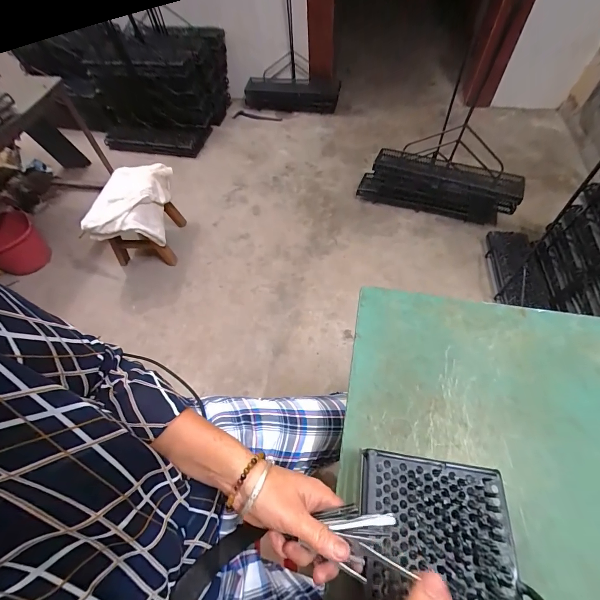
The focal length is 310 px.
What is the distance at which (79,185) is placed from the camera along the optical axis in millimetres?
1930

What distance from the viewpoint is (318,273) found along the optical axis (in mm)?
1396

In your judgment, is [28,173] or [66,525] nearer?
[66,525]

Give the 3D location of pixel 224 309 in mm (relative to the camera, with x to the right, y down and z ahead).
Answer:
(-328, 40, 1337)

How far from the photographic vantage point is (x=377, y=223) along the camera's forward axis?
4.914 ft

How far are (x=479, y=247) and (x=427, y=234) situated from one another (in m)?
0.22

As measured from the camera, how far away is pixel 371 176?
4.771 feet

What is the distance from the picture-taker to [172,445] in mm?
324

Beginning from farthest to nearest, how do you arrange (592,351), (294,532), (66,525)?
1. (592,351)
2. (294,532)
3. (66,525)

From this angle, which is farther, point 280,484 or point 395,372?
point 395,372

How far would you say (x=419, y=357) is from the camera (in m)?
0.48

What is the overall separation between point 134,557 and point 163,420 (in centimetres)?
11.6

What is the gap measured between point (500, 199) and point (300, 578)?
1.50m

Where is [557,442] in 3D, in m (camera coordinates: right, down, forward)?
(0.349, 0.193, 0.419)

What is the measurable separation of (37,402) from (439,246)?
4.761 feet

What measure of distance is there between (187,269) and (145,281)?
8.81 inches

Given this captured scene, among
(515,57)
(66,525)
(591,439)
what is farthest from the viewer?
(515,57)

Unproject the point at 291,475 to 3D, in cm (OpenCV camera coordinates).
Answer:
(-0.9, 17.6, 30.9)

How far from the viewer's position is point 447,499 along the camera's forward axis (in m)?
0.32

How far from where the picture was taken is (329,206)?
1.59 metres

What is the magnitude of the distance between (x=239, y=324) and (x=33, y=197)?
1.62 metres

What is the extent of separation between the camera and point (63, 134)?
1844 millimetres

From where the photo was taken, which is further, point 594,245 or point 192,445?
point 594,245
